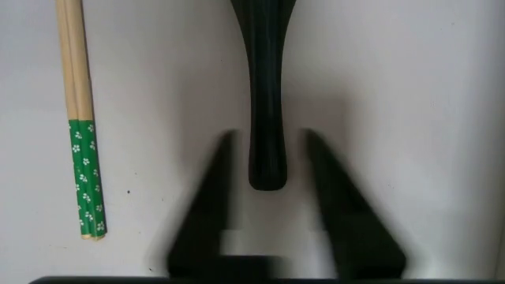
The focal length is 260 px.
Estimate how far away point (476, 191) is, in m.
0.157
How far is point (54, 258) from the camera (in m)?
0.183
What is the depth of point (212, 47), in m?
0.163
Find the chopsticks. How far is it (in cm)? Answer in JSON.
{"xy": [79, 118], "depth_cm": 16.4}
